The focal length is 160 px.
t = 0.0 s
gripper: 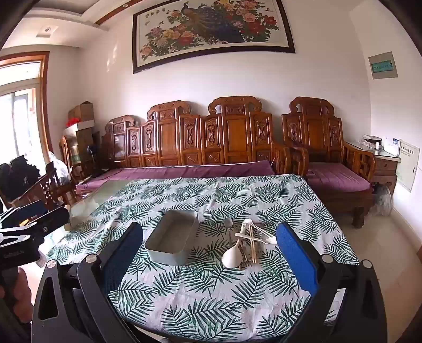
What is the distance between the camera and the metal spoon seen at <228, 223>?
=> About 0.545 m
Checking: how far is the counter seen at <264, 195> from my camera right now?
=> About 0.714 m
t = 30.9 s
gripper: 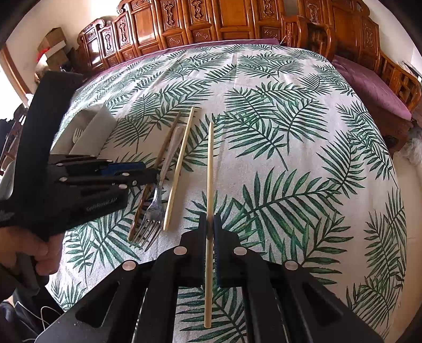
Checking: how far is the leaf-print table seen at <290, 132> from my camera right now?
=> About 0.201 m
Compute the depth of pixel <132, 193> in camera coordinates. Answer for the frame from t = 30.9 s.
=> About 0.190 m
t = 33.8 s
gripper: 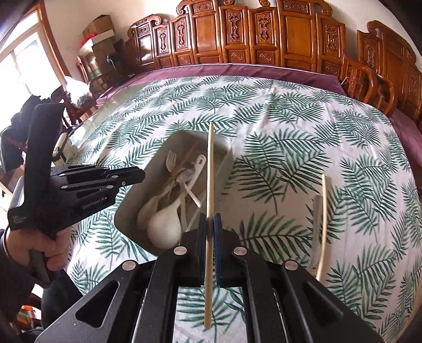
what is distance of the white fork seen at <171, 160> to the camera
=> About 0.307 m
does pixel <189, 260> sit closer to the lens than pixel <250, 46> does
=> Yep
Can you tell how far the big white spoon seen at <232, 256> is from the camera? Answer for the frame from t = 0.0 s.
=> About 0.390 m
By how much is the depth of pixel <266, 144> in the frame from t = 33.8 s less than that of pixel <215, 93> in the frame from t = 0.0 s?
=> 1.211 m
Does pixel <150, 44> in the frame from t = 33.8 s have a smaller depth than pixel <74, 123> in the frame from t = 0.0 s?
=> Yep
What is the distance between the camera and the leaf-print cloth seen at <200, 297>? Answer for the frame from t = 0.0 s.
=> About 0.296 m
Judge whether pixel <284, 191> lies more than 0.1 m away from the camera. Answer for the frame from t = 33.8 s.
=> Yep
